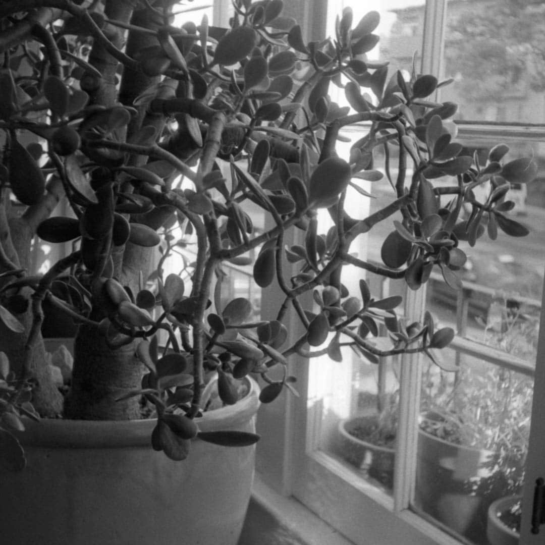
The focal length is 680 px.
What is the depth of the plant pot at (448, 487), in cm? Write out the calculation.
Edges: (420, 429), (484, 544)
Physical size ≈ 19.4 cm
Size in the image = √((484 − 420)² + (544 − 429)²) = 132 px
Distance = focal length × physical size / size in the image = 680 × 19.4 / 132 = 99.9 cm
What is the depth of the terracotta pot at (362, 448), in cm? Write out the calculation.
Edges: (348, 418), (390, 490)
Physical size ≈ 14.4 cm
Size in the image = √((390 − 348)² + (490 − 418)²) = 83 px
Distance = focal length × physical size / size in the image = 680 × 14.4 / 83 = 118.0 cm
